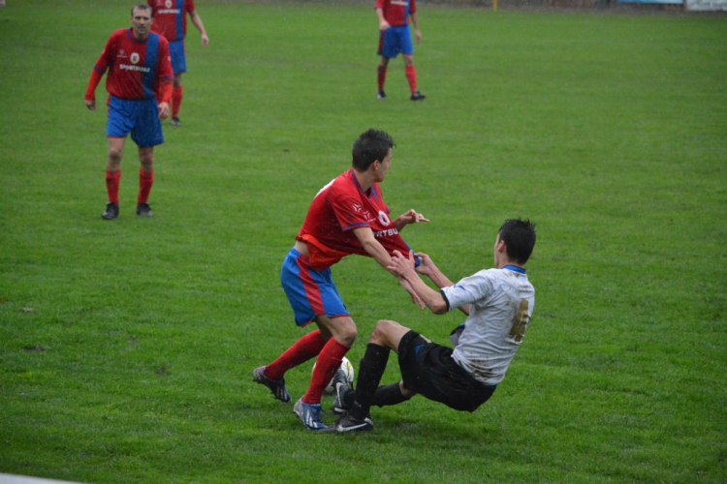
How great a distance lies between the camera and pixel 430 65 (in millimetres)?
45625

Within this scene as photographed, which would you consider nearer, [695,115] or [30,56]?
[695,115]

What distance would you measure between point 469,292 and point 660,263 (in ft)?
29.6

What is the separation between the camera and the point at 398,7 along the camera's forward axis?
119 ft

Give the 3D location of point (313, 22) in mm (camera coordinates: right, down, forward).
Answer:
(-1771, -7790, 60562)

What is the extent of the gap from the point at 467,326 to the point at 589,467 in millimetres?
1113

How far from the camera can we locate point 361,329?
48.4ft

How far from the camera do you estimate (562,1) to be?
75.2 metres

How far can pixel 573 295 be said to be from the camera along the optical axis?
16625mm

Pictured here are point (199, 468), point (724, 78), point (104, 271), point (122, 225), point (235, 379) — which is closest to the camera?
point (199, 468)

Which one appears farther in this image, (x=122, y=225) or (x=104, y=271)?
(x=122, y=225)

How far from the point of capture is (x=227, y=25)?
57.3 meters

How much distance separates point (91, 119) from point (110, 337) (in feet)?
59.3

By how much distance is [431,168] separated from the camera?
26.0 meters

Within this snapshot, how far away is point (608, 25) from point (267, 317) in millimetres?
48597

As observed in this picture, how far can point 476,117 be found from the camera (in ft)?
109

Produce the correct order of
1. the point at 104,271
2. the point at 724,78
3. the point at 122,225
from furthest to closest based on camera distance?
the point at 724,78, the point at 122,225, the point at 104,271

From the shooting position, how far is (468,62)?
46.7 meters

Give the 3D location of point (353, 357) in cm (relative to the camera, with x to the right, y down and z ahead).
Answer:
(-8, 93, 1371)

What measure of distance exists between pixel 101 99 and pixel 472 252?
55.6 ft

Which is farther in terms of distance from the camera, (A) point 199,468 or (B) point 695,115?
(B) point 695,115

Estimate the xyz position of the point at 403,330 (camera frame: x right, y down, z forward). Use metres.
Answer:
(0.25, 0.55, 10.64)

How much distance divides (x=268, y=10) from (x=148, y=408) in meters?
57.4
